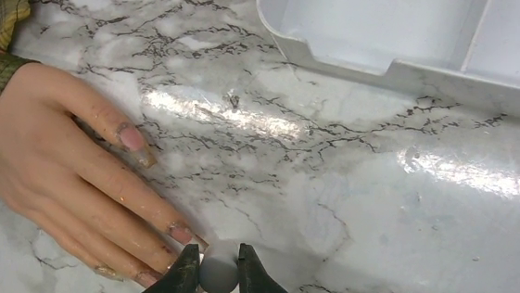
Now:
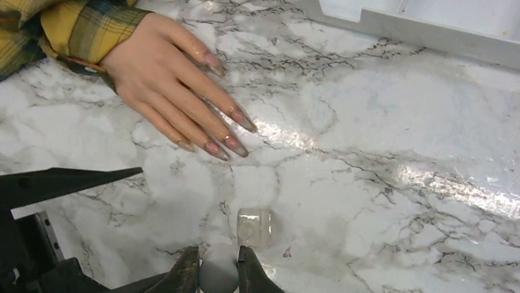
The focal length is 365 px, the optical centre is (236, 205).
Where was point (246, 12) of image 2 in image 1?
[185, 52]
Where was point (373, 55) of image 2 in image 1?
[407, 126]
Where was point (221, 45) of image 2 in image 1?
[151, 109]
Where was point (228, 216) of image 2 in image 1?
out of view
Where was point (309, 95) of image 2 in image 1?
[299, 194]
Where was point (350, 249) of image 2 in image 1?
out of view
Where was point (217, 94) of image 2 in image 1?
[144, 201]
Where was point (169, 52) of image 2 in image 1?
[59, 134]
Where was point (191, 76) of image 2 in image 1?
[99, 174]
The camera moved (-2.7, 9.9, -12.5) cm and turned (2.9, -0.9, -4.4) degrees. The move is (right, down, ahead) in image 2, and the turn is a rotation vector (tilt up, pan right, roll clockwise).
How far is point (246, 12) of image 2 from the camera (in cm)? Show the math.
Match in image 1: (185, 52)
Lens distortion: small
Corrected for the turn = (185, 52) rotated by (-2.9, 0.9, 4.4) degrees = (203, 70)
Shift in y = 70 − 12 = 58 px
Pixels from centre = 70 − 205 = -135 px
Depth = (focal length × move down − pixels from centre × move ahead) ÷ shift = (365 × 9.9 − (-135) × (-12.5)) ÷ 58 = (3613.5 − 1687.5) ÷ 58 = 1926 ÷ 58 = 33.2 cm
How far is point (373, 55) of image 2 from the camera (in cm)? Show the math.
Match in image 1: (407, 126)
Lens distortion: small
Corrected for the turn = (407, 126) rotated by (-2.9, 0.9, 4.4) degrees = (417, 158)
Shift in y = 158 − 55 = 103 px
Pixels from centre = 158 − 205 = -47 px
Depth = (focal length × move down − pixels from centre × move ahead) ÷ shift = (365 × 9.9 − (-47) × (-12.5)) ÷ 103 = (3613.5 − 587.5) ÷ 103 = 3026 ÷ 103 = 29.4 cm
